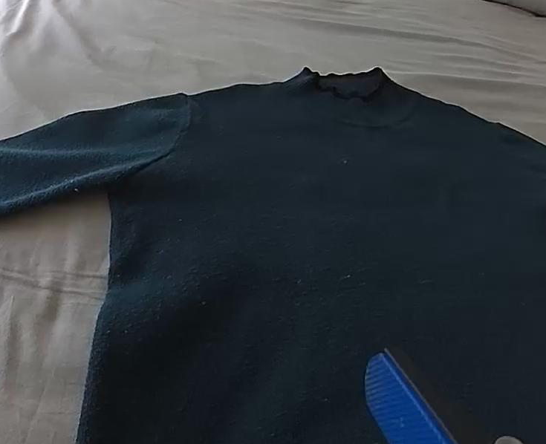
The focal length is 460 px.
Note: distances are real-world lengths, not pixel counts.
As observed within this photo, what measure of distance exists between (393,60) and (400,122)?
20.5cm

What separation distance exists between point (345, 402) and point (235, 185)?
201mm

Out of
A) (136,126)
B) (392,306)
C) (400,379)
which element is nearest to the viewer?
(400,379)

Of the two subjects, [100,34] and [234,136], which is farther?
[100,34]

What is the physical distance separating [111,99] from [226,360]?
0.333 metres

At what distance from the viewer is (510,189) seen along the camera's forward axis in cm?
44.4

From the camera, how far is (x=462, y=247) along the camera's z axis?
37.1cm

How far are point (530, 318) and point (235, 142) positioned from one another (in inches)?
12.20

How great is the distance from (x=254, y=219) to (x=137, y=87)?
0.820 feet

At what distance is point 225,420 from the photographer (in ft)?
0.786

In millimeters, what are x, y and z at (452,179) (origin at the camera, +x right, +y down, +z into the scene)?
(184, -42, 437)

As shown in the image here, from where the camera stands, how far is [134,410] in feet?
0.760

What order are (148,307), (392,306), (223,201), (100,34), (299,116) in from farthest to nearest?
(100,34), (299,116), (223,201), (392,306), (148,307)

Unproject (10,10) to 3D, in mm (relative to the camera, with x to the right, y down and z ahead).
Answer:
(-474, -406, 679)

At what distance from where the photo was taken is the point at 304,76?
52.8 cm

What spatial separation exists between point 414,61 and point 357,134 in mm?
289

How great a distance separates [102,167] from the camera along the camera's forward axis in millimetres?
367

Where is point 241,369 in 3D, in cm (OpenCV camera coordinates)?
(-1.7, 8.9, 26.4)

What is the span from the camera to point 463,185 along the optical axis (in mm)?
432

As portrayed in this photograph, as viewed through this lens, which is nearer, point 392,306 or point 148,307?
point 148,307

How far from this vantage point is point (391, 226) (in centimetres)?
37.6

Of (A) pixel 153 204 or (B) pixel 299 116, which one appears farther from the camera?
(B) pixel 299 116

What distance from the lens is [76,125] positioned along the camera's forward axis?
1.351 feet
